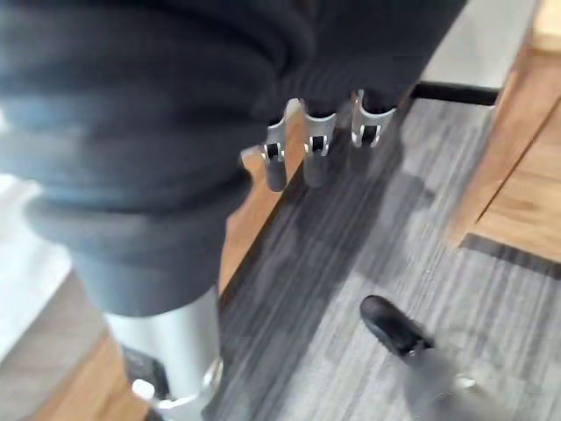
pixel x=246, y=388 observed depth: 0.736 m
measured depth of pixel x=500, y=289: 0.655 m
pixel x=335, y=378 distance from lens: 0.681 m
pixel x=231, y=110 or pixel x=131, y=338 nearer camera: pixel x=231, y=110
